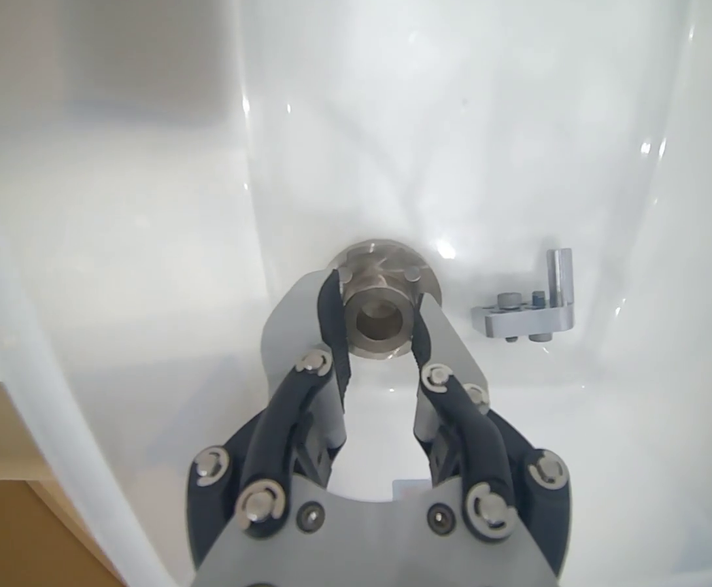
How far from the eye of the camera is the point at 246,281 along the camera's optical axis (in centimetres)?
14.1

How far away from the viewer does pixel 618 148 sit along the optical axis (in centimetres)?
12.3

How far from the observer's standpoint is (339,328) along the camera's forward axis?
119mm

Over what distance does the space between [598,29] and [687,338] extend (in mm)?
161

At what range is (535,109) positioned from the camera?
0.119m

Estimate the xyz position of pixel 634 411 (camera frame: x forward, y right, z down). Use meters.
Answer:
(0.176, 0.168, 0.071)

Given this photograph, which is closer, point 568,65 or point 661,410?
point 568,65

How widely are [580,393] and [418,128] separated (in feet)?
0.545

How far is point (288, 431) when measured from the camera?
7.5 cm

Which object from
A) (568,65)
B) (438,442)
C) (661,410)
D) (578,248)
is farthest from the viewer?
(661,410)

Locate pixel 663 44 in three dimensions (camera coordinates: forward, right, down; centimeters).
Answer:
(10.8, 12.0, -9.8)

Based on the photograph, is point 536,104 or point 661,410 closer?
point 536,104

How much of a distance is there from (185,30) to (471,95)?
102 mm

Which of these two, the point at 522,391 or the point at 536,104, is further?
the point at 522,391

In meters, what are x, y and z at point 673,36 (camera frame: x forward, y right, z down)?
(0.106, 0.124, -0.101)

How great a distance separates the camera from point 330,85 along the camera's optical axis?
0.117 m

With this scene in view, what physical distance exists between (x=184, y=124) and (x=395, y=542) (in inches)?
5.08

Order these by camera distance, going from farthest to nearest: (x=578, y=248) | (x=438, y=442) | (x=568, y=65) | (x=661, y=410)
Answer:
(x=661, y=410)
(x=578, y=248)
(x=568, y=65)
(x=438, y=442)

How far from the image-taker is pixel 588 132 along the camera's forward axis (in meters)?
0.122

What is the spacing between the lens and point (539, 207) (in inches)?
5.24

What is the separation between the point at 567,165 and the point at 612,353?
10.4 centimetres

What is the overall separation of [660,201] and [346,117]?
142 mm

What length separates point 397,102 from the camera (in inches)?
4.70
